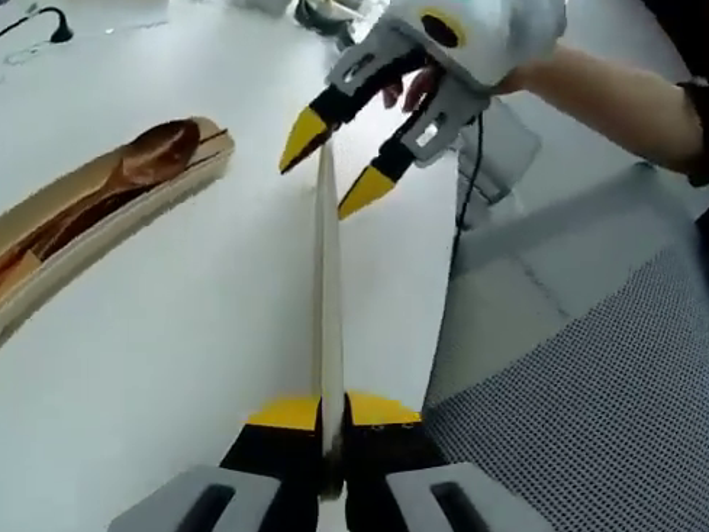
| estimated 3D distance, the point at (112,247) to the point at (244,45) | 0.437 m |
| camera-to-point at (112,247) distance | 0.137 m |
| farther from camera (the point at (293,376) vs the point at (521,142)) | The point at (521,142) |
